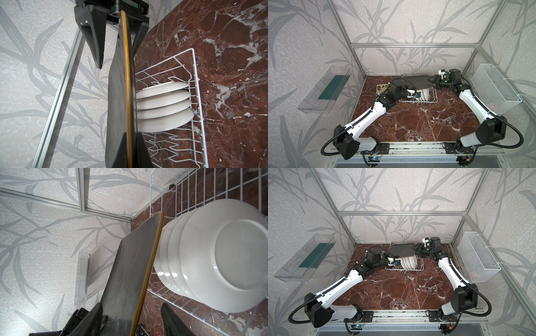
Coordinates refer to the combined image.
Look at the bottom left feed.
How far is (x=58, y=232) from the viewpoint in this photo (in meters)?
0.656

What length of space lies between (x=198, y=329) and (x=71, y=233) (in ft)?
2.764

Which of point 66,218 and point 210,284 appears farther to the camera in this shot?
point 66,218

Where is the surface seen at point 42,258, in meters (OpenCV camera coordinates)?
(-0.576, 0.033, 0.615)

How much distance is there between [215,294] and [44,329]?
0.920 meters

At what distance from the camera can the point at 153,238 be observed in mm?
90

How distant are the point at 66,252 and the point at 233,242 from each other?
81.5 cm

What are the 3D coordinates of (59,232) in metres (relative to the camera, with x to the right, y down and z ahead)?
(-0.495, -0.134, 0.660)

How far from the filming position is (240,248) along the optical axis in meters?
0.156

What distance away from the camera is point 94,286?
74.4cm

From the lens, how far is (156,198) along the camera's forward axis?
543mm

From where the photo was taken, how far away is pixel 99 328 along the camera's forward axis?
0.085 metres

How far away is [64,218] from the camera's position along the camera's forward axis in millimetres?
673

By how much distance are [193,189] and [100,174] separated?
15.68 inches

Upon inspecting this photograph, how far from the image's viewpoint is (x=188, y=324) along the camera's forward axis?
1.117 feet

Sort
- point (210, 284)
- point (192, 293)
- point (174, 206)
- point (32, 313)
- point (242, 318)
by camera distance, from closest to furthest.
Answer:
point (210, 284) → point (192, 293) → point (242, 318) → point (174, 206) → point (32, 313)

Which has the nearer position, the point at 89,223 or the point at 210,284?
the point at 210,284
